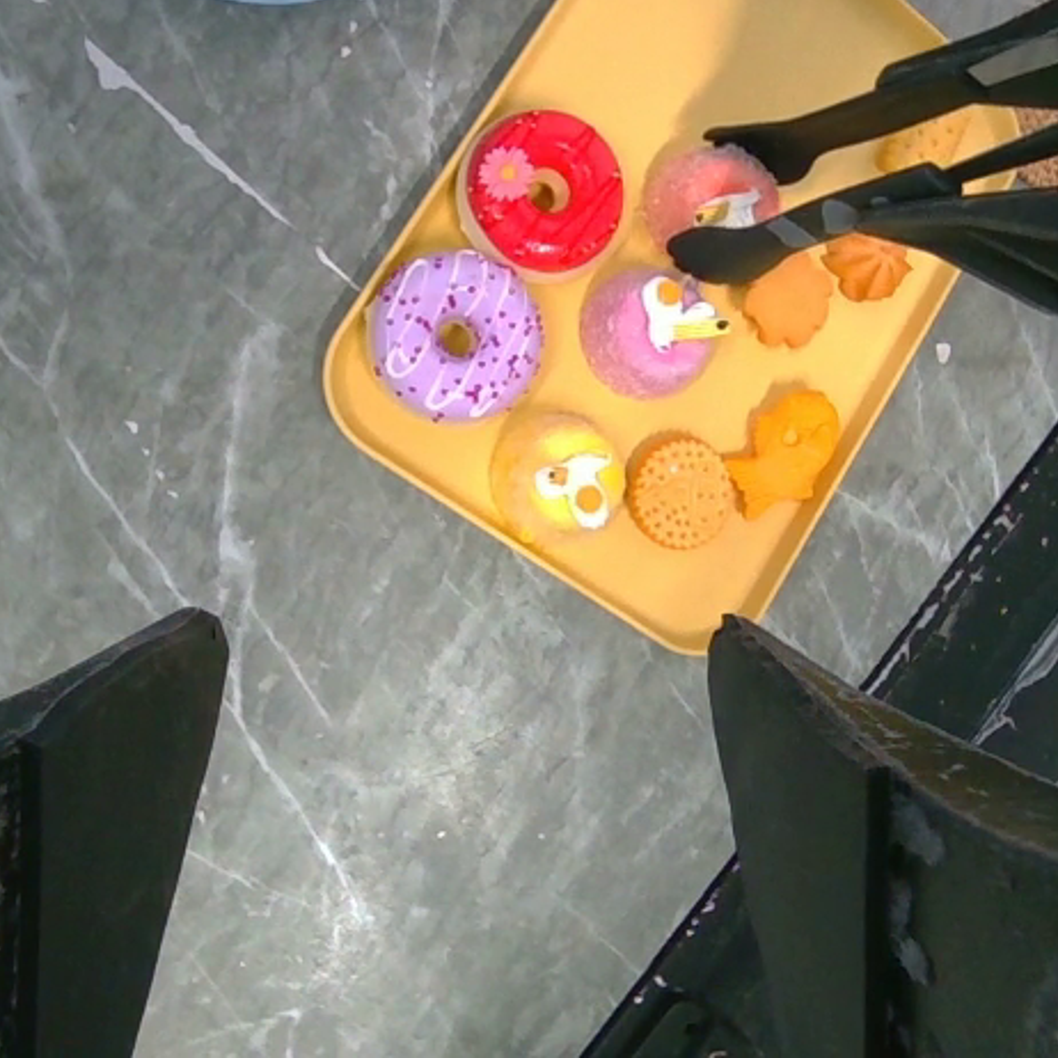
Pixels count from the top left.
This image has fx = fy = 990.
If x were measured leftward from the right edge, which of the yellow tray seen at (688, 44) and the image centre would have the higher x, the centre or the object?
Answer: the centre
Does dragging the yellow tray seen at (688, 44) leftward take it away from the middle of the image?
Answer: no
